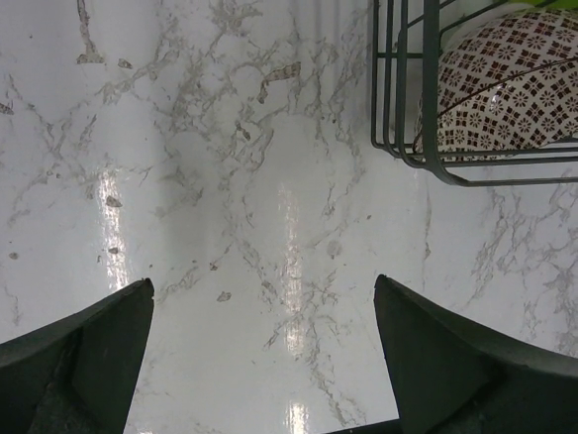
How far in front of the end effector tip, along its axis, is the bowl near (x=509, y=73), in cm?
9.3 cm
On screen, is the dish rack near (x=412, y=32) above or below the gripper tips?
Above
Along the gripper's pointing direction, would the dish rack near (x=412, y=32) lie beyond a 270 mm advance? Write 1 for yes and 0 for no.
0
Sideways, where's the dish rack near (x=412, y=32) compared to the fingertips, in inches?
4.3 in to the right
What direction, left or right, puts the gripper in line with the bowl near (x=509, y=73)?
Right
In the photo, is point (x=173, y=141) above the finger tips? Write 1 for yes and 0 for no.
1
